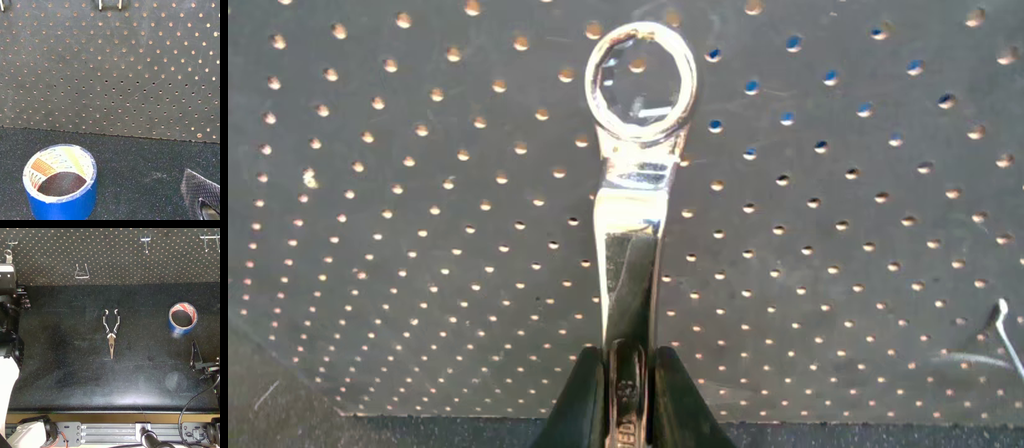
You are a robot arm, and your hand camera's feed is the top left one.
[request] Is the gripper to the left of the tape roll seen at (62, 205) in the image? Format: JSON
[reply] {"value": false}
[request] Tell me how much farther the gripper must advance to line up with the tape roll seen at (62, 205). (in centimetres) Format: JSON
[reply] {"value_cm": 6.0}
